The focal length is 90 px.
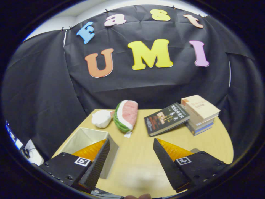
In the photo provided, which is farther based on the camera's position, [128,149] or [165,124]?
[165,124]

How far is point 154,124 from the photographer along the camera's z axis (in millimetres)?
509

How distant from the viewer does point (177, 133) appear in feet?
1.487

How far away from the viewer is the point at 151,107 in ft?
2.812

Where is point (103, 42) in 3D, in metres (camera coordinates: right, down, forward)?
(-0.294, -0.661, 0.667)

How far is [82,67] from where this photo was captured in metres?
0.822

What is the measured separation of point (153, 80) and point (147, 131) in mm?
486

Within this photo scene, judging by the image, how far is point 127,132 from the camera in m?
0.542

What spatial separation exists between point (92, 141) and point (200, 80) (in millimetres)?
1054

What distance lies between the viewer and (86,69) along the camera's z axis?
32.59 inches

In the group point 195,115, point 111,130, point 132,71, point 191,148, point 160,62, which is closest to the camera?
point 191,148

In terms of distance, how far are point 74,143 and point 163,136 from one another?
0.501m

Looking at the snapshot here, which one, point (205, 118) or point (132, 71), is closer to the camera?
point (205, 118)

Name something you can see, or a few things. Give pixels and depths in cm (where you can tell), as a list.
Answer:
- plush watermelon slice (126, 116): 53.5 cm
- storage box (87, 141): 42.8 cm
- table (212, 141)

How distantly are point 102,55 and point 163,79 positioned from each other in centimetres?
64.6

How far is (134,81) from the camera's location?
0.779 m

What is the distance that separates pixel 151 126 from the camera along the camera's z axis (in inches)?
19.91

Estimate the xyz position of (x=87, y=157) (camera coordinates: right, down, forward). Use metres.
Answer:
(-0.056, 0.081, 0.075)
